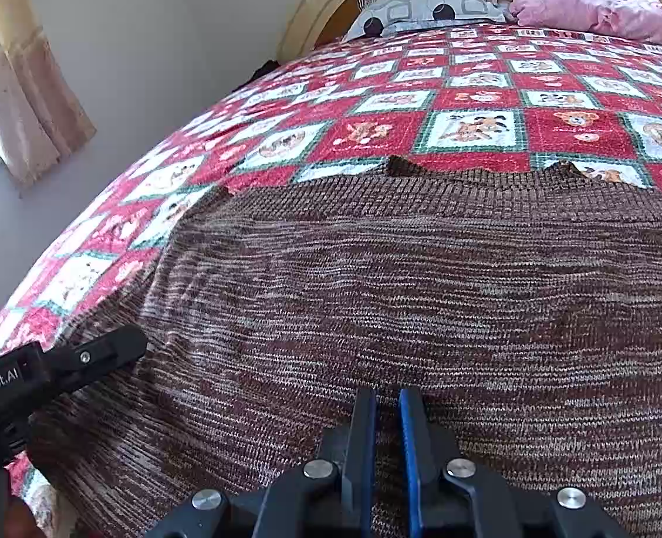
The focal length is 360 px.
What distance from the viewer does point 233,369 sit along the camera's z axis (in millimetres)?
149

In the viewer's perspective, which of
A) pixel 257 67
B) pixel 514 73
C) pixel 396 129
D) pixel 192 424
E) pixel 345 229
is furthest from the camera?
pixel 257 67

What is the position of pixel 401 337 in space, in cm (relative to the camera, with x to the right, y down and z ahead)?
(2.6, 2.5, 13.0)

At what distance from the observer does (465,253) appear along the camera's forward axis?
150 mm

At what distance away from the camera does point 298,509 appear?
0.198ft

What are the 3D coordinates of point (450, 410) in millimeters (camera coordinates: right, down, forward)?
(37, 45, 103)

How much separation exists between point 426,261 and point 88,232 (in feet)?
1.621

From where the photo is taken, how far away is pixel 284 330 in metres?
0.155

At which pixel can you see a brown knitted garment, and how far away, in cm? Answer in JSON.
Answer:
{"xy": [497, 324], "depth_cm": 12.0}

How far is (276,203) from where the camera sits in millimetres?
235

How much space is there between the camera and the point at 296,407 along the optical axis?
0.125 metres

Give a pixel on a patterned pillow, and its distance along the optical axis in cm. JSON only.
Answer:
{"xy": [427, 9], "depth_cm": 100.4}

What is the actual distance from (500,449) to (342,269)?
0.106 metres

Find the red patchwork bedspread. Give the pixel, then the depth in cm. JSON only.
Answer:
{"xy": [473, 117], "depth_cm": 29.2}

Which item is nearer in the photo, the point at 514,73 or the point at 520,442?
the point at 520,442

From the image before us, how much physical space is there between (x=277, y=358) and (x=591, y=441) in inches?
4.74

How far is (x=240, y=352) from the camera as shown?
155 millimetres

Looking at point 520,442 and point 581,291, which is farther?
point 581,291

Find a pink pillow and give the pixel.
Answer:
[591, 9]

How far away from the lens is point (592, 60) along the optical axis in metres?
0.420

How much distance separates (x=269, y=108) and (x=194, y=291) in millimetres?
515
